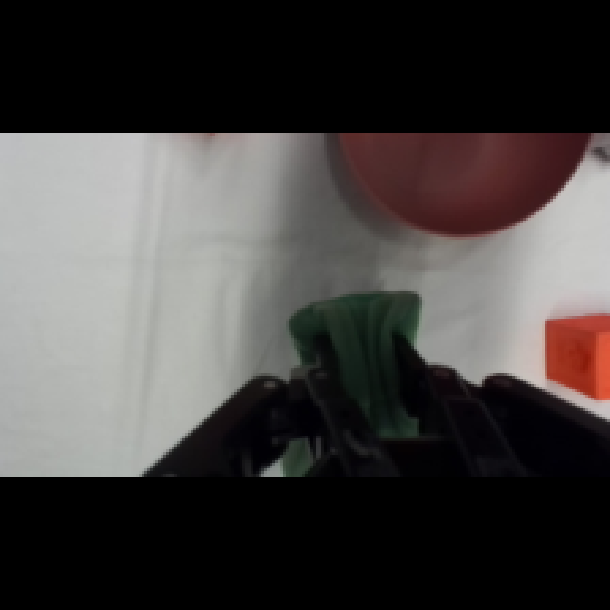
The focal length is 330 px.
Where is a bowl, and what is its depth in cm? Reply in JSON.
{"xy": [456, 181], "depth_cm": 27.3}
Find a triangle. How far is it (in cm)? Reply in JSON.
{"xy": [578, 355], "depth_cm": 26.7}
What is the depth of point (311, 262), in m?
0.285
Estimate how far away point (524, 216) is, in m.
0.227
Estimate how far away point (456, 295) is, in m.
0.294
